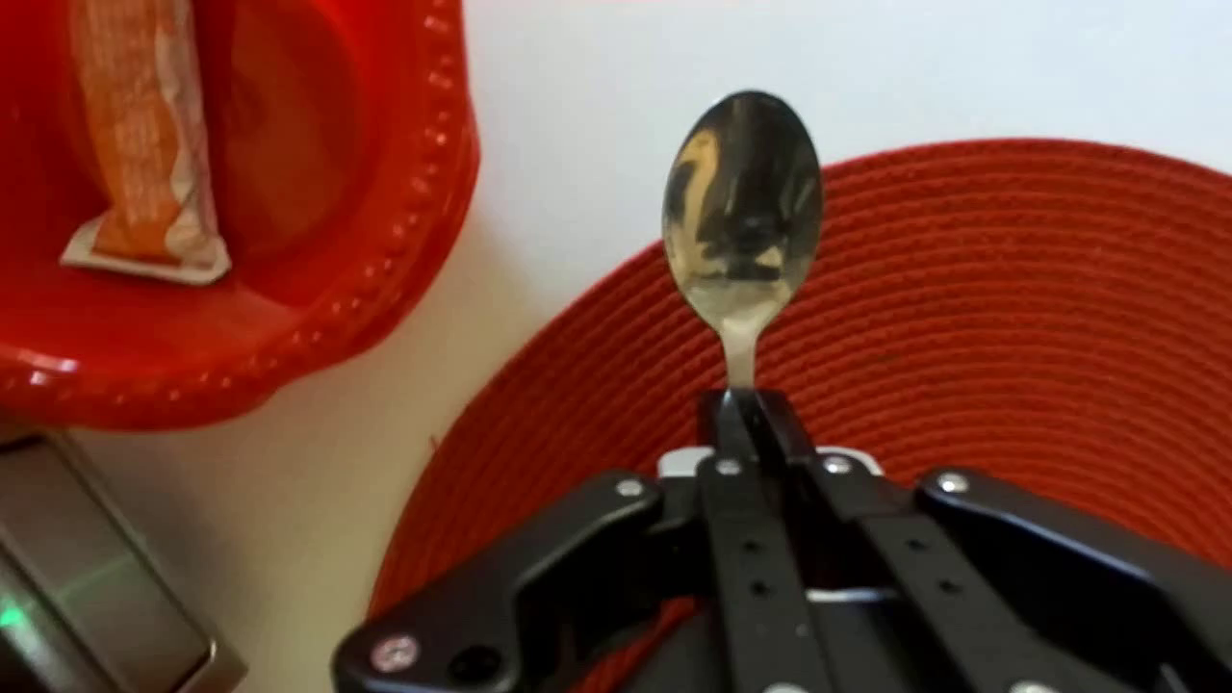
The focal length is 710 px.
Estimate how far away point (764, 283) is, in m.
0.159
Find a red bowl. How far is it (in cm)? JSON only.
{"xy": [409, 222], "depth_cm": 14.4}
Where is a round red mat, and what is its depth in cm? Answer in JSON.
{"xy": [982, 347], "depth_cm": 19.7}
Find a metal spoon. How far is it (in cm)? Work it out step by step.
Position in the image: (743, 207)
Opposite edges: (722, 351), (760, 91)
Span in pixels = sqrt((760 - 722)^2 + (351 - 91)^2) = 263 px
True span: about 5.7 cm
Distance = focal length * true span / span in pixels = 710 * 5.7 / 263 = 15.4 cm
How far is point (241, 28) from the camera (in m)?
0.180
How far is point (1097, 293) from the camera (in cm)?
19.6
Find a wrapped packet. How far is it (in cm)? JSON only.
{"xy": [143, 143], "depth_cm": 17.2}
